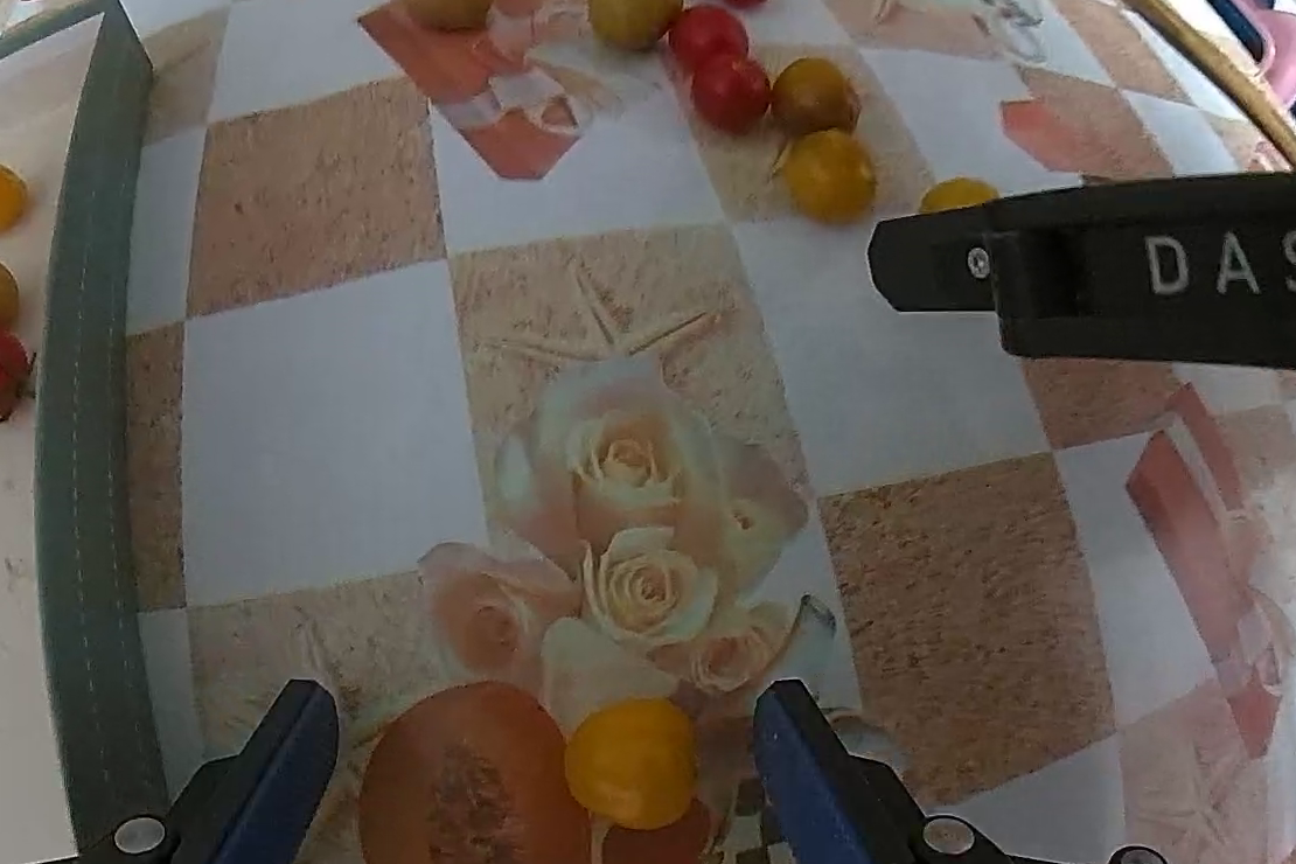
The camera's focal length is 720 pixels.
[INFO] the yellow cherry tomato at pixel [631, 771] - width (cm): 2
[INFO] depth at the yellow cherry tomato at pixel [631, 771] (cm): 11
